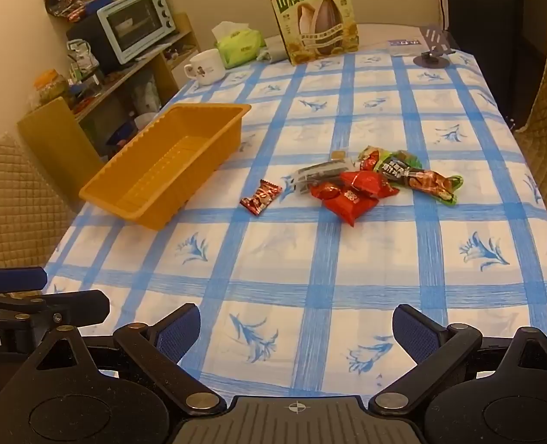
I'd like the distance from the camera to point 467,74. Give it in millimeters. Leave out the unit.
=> 548
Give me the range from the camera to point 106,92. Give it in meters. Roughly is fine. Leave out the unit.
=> 1.03
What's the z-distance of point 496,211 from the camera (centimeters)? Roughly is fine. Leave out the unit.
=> 32
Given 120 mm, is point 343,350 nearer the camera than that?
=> no
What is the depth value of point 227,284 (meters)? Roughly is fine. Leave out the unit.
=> 0.36
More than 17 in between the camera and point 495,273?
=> no
